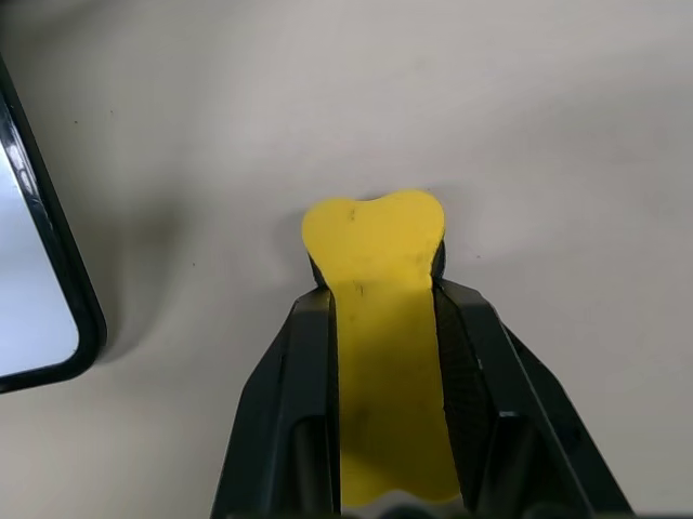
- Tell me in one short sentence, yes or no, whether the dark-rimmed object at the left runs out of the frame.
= Yes, it runs out of the frame on the left.
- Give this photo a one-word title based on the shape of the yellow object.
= Bone
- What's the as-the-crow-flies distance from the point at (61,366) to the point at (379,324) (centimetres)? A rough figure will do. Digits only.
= 7
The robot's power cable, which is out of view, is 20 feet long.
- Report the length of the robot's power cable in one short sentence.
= The power cable is 20 feet long.
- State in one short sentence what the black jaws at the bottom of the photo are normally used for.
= They are used for picking up and holding objects.
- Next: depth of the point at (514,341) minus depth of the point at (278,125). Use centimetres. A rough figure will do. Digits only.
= -4
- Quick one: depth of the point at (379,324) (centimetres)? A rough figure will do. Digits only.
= 9
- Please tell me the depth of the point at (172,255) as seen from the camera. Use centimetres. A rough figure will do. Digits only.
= 11
